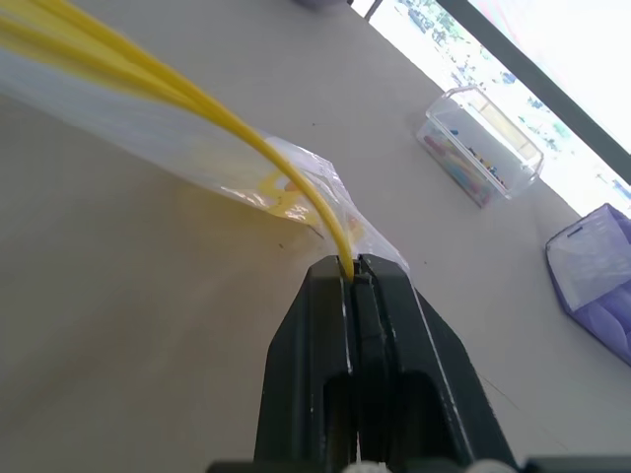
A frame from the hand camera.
Of the two, the point at (x=596, y=334) and the point at (x=556, y=85), the farther is the point at (x=556, y=85).
In this image, the depth of the point at (x=392, y=146) is roughly 31.9 centimeters.
Comparing the point at (x=41, y=426) and the point at (x=412, y=105), the smaller distance from the camera belongs to the point at (x=41, y=426).
From the lens, the point at (x=325, y=17) is about 42.2 centimeters away.
From the lens, the point at (x=414, y=175) is about 30.7 centimeters away.
From the point at (x=556, y=85) to the point at (x=325, y=17) it is 45.9 centimeters.
